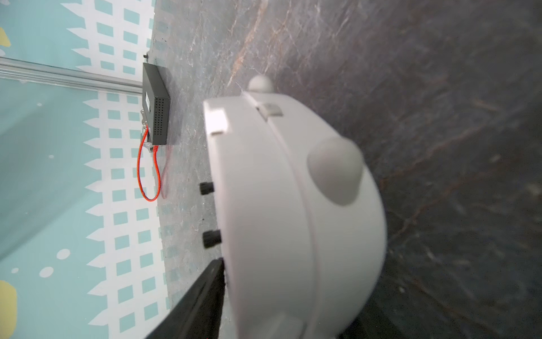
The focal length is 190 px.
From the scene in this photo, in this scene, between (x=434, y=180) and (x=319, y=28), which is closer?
(x=434, y=180)

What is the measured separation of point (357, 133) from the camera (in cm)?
8.5

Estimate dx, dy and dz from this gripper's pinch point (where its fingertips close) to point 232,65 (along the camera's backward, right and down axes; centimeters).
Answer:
(-7.2, -3.6, -13.2)

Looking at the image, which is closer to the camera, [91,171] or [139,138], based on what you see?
[91,171]

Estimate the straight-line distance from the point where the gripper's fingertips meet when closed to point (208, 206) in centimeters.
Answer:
15.7

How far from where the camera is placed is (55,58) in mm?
490

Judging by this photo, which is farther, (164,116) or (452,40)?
(164,116)

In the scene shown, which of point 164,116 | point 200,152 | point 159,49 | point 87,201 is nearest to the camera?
point 200,152

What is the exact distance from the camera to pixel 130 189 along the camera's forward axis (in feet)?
1.81

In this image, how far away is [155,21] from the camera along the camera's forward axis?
0.40m

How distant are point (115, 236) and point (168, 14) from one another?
51.3 centimetres

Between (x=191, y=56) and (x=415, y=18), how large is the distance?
25.0 cm

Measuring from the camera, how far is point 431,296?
0.07 metres

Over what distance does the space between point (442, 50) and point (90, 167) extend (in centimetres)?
71.5

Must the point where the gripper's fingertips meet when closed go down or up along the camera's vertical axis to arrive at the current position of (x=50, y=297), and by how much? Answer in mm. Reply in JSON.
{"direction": "down", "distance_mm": 218}

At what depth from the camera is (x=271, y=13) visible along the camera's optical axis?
0.405 ft

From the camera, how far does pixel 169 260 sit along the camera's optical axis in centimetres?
43.9

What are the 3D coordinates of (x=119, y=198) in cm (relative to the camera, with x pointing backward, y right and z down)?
(-53.0, -43.2, 8.9)

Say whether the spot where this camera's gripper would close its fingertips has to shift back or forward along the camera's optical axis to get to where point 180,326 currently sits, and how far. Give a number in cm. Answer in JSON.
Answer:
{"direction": "back", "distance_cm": 3.6}

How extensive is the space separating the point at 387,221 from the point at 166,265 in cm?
56.0

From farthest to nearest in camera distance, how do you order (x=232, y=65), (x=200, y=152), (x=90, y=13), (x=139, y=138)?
(x=139, y=138), (x=90, y=13), (x=200, y=152), (x=232, y=65)

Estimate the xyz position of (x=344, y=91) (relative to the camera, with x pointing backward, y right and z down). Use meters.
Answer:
(-0.089, 0.033, -0.032)

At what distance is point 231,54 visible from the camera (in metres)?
0.17

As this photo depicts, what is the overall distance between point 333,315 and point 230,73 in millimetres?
173

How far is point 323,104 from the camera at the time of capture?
0.10 m

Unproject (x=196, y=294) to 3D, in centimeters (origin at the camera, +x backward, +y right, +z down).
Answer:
(-7.1, -2.9, 4.6)
